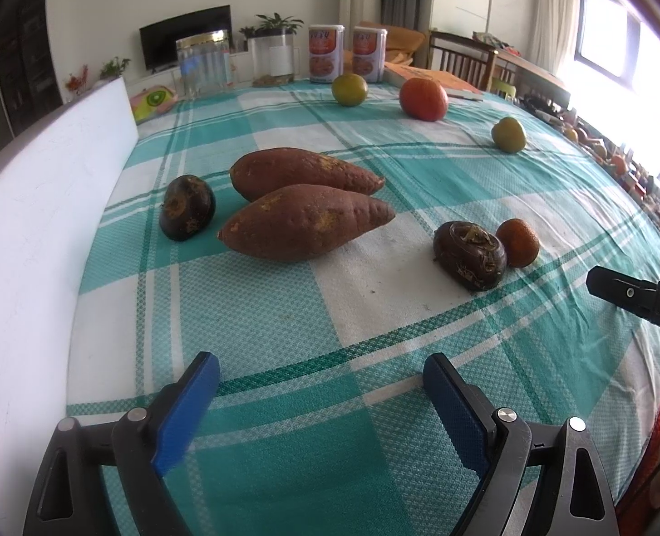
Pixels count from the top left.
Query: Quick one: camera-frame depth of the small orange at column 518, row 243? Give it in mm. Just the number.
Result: 143
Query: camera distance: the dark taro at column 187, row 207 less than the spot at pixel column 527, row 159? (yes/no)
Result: yes
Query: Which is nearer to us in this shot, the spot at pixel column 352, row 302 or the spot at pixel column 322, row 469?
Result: spot at pixel column 322, row 469
